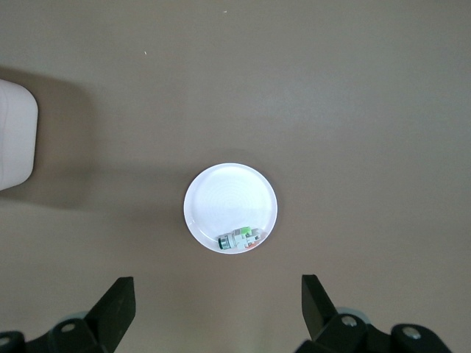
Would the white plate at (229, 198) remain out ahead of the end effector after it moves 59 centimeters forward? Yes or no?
No.

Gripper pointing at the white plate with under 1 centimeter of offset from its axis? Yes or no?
No.

